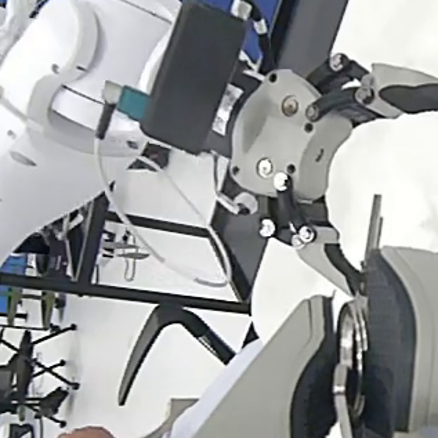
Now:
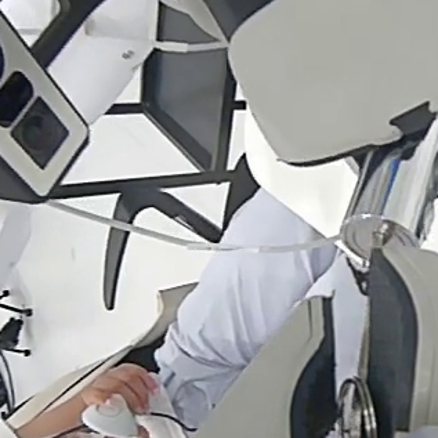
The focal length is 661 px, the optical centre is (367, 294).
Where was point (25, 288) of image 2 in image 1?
[79, 362]
